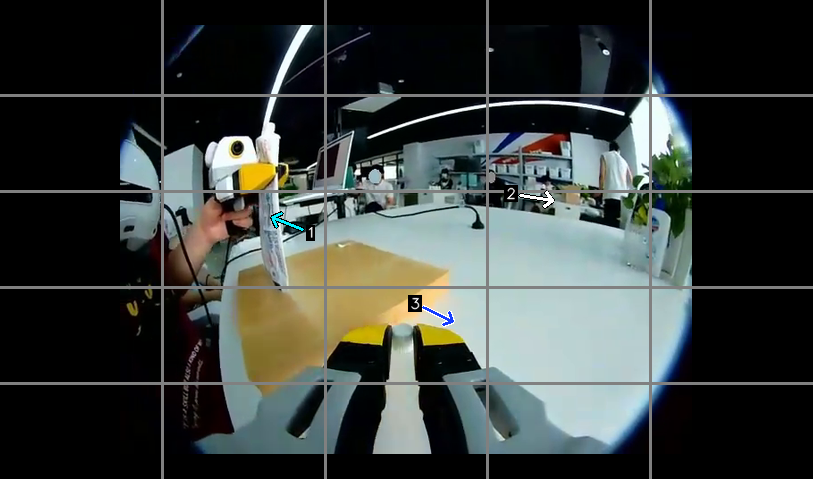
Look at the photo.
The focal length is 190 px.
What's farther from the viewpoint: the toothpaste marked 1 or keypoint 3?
Keypoint 3.

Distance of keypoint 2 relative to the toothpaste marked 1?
Roughly 136.2 inches.

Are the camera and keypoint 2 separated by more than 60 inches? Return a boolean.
True

